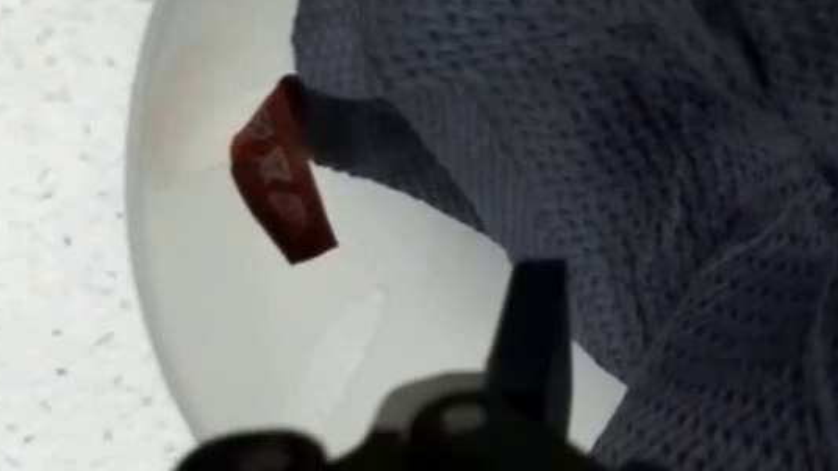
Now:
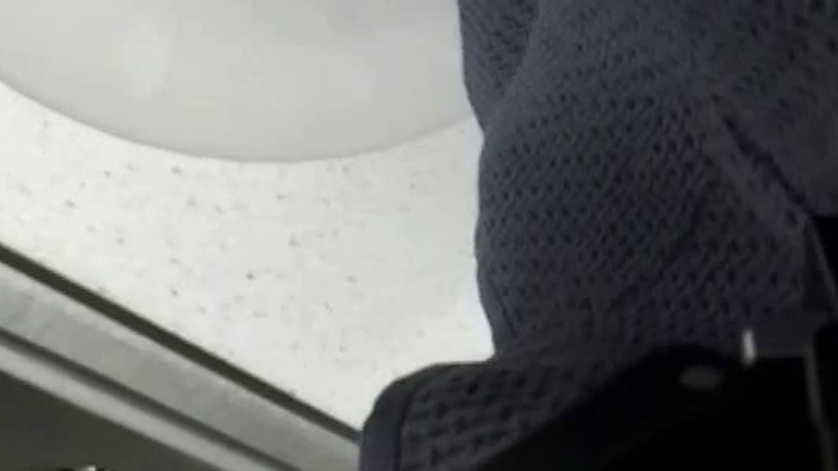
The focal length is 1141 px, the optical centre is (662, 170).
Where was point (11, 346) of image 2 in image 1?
out of view
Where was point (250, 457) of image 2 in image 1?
out of view
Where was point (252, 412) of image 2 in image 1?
out of view
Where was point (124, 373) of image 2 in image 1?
out of view
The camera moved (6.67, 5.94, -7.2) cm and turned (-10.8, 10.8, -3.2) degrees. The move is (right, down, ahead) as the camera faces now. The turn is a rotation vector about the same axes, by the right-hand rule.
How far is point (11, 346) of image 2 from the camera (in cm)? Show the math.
In image 1: out of view, so can't triangulate
Depth ≈ 41.8 cm
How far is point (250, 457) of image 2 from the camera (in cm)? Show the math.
In image 1: out of view, so can't triangulate
Depth ≈ 48.1 cm
